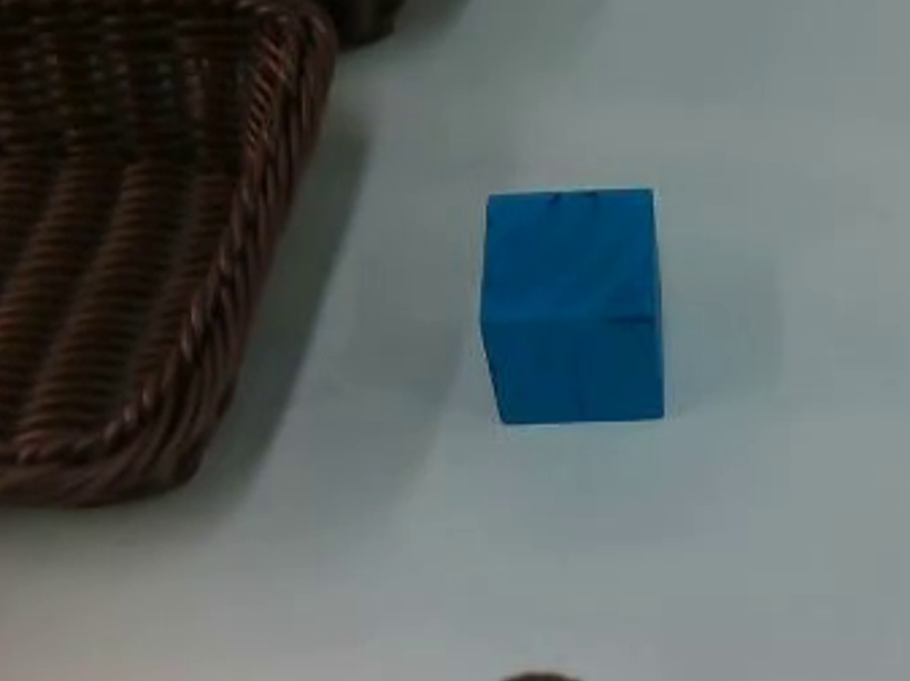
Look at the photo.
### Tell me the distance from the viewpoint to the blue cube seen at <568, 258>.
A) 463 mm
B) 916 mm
A

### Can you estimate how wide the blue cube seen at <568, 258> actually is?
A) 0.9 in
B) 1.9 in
B

